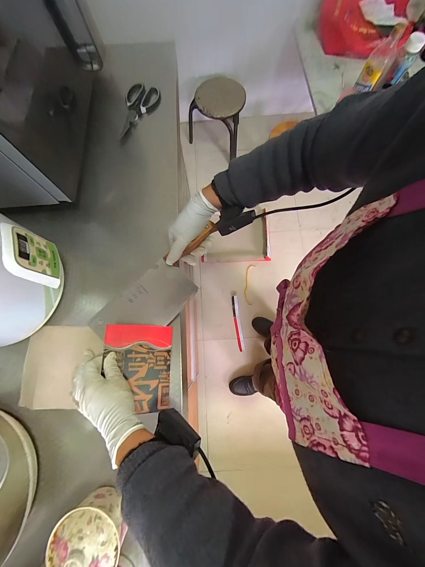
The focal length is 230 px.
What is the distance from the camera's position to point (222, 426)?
1.11m

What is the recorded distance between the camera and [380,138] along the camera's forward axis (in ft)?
0.69

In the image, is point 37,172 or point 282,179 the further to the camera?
point 37,172

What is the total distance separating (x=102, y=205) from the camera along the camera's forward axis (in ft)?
1.88

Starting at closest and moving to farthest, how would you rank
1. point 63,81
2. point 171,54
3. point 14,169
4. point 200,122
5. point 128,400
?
point 128,400 → point 14,169 → point 63,81 → point 171,54 → point 200,122

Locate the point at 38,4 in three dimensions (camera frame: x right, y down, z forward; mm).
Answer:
(-339, -543, 449)

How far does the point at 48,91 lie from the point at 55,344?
24.32 inches

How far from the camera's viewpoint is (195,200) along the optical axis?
412mm

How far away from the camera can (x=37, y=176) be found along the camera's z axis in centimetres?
40.4

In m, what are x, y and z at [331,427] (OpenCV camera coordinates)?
(0.092, 0.111, 0.179)

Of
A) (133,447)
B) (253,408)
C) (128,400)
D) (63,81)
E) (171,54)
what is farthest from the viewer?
(253,408)

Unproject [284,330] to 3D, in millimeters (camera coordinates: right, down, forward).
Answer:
(72, 47, 230)

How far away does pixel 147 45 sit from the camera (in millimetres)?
604

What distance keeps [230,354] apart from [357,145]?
1086mm

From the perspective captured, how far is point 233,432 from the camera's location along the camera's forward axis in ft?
3.62

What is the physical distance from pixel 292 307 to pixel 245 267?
3.495 feet

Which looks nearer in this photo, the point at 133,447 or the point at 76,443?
the point at 133,447

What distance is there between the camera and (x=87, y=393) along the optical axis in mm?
337

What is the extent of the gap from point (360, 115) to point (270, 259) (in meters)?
1.05

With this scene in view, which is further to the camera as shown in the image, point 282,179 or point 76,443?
point 76,443

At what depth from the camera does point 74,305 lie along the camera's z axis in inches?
18.73

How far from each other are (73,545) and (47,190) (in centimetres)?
56.1

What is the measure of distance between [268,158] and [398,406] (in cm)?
32.7
